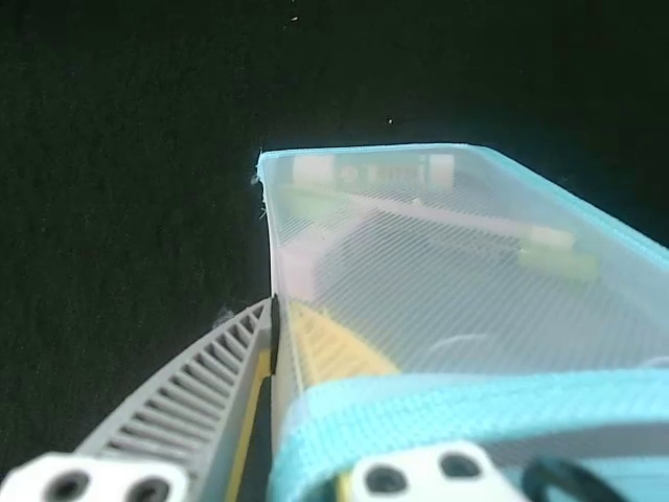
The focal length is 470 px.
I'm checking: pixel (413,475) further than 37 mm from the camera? yes
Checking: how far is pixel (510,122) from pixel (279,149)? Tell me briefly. Somewhere around 136 mm.
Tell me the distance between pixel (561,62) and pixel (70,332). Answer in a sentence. I'd say 322 mm.
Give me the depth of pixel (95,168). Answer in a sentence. I'd say 276 mm.
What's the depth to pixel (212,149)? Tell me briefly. About 277 mm.
